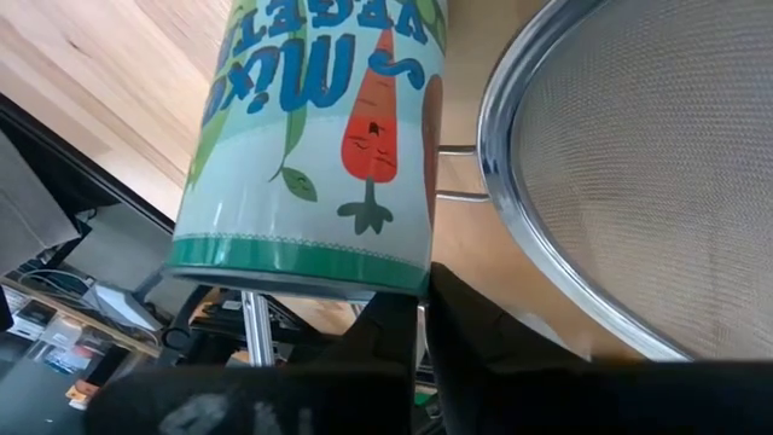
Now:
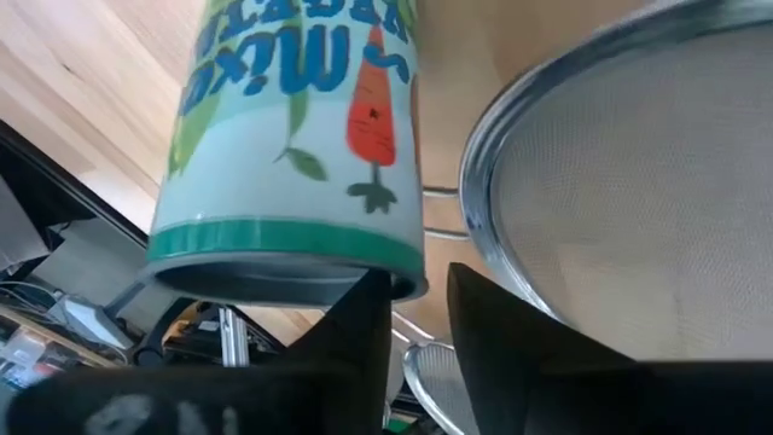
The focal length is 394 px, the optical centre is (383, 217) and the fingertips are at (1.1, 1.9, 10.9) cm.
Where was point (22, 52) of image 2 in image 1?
[30, 33]
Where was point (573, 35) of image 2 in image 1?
out of view
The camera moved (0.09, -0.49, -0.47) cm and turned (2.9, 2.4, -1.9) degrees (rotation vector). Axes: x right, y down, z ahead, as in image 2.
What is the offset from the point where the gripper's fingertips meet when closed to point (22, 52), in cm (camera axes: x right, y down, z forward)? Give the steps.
Match in image 1: (30, 33)
Lens distortion: small
With the camera's turn undone = (30, 33) rotated by (-2.9, -2.4, 1.9) degrees = (14, 38)
Parallax in y = 38 - 52 = -14 px
Pixels from centre = 38 - 217 = -179 px
Depth = (focal length * move down - pixels from centre * move ahead) / parallax = (394 * (-0.49) - (-179) * (-0.47)) / (-14) = (-193.06 - 84.13) / (-14) = -277.19 / (-14) = 19.8 cm
Right of the camera ≈ -18.4 cm
Down from the camera ≈ -8.4 cm
From the fingertips = (right, down, depth) - fingertips = (-18.4, -8.4, 19.8) - (1.1, 1.9, 10.9) = (-19.5, -10.3, 8.9) cm
Between the fingers? no
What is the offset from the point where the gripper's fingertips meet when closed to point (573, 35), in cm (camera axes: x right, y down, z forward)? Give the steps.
Match in image 1: out of view, so can't triangulate
Depth ≈ 10.8 cm
Right of the camera = (x - centre x) * depth / focal length = (573 - 383) * 10.8 / 394 = 5.2 cm
Down from the camera = (y - centre y) * depth / focal length = (35 - 217) * 10.8 / 394 = -5.0 cm
From the fingertips = (right, down, depth) - fingertips = (5.2, -5.0, 10.8) - (1.1, 1.9, 10.9) = (4.1, -6.9, -0.1) cm
Between the fingers? no
